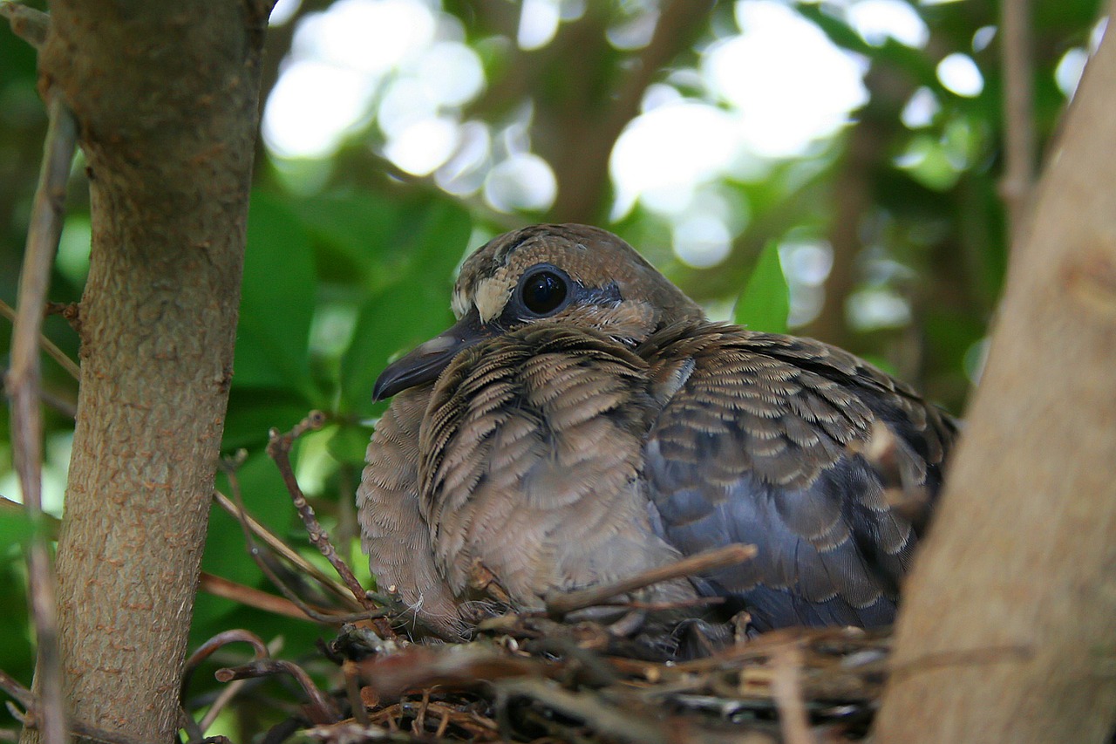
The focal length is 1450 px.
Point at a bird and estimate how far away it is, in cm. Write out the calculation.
Location: (634, 452)
Edge pixels: (379, 420), (937, 488)
Span in pixels = sqrt((937 - 379)^2 + (488 - 420)^2) = 562 px
True span: about 12.2 cm
Distance from the camera = focal length * true span / span in pixels = 1450 * 12.2 / 562 = 31.5 cm
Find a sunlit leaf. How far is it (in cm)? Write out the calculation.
Location: (275, 301)
Edge pixels: (274, 388), (275, 200)
Span in pixels = sqrt((275 - 274)^2 + (388 - 200)^2) = 188 px
True span: about 4.8 cm
Distance from the camera = focal length * true span / span in pixels = 1450 * 4.8 / 188 = 37.0 cm
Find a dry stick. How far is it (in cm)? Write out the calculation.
Location: (649, 579)
Edge pixels: (547, 608), (754, 548)
Span in pixels = sqrt((754 - 547)^2 + (608 - 548)^2) = 216 px
True span: about 4.0 cm
Distance from the camera = focal length * true span / span in pixels = 1450 * 4.0 / 216 = 26.9 cm
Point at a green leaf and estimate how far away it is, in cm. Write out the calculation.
Location: (406, 303)
Edge pixels: (343, 410), (462, 209)
Span in pixels = sqrt((462 - 343)^2 + (410 - 209)^2) = 234 px
True span: about 6.1 cm
Distance from the camera = focal length * true span / span in pixels = 1450 * 6.1 / 234 = 37.8 cm
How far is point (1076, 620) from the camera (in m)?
0.22
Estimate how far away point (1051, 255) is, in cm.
22.4
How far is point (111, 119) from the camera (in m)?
0.24
